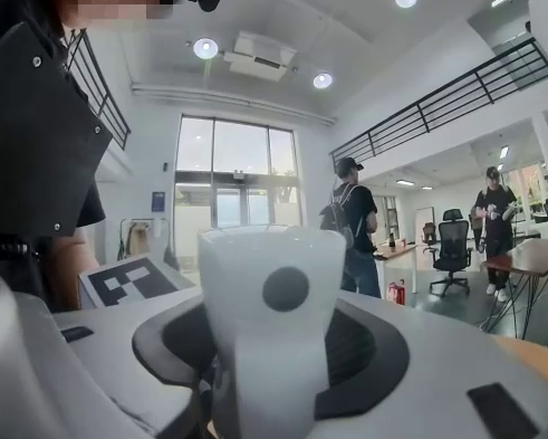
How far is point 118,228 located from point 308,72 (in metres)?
8.19

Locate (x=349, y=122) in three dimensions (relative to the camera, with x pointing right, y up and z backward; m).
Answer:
(3.105, 3.849, -5.753)

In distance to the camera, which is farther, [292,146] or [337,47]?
[292,146]

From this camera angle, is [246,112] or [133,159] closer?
[133,159]

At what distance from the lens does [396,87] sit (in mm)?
3715

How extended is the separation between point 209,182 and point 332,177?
505.7 centimetres

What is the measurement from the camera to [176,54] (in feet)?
11.10

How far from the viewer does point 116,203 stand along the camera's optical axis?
11.892 ft

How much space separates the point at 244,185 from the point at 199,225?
204.3 cm

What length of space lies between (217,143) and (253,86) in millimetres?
2692

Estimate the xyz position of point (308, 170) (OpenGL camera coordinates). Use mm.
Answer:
(1415, 1978, -6532)

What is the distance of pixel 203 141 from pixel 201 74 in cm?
255.4

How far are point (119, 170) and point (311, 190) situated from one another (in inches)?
252.01

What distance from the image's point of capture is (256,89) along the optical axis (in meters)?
5.22

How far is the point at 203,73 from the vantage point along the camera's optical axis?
4377 mm

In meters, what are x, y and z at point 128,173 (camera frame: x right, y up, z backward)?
(-4.181, 1.202, -3.794)

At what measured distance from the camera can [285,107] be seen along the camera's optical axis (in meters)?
5.60

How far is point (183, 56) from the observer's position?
11.612 feet

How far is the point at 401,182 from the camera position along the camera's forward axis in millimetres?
5769

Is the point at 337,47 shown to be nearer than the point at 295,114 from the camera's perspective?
Yes

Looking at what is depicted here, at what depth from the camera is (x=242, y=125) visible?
5816 mm
